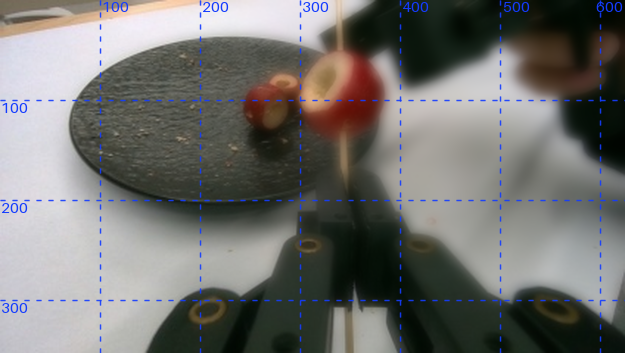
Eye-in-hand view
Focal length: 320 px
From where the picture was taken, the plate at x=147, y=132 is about 20.9 cm away.
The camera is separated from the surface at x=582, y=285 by 17.0 cm.
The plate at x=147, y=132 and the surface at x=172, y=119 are 2.1 cm apart.
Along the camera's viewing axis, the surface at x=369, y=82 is 11.7 cm out.
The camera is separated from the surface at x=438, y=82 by 32.5 cm.
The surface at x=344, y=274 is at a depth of 8.0 cm.
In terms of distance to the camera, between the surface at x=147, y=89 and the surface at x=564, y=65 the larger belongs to the surface at x=147, y=89.
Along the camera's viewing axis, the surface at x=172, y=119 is 22.5 cm out.
